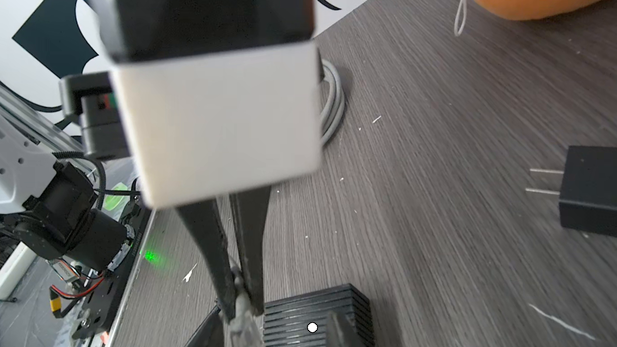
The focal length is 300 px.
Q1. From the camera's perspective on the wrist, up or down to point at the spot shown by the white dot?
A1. down

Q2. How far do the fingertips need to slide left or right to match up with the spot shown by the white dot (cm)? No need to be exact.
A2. 2 right

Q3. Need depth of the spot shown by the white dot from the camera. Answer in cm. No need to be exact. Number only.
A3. 18

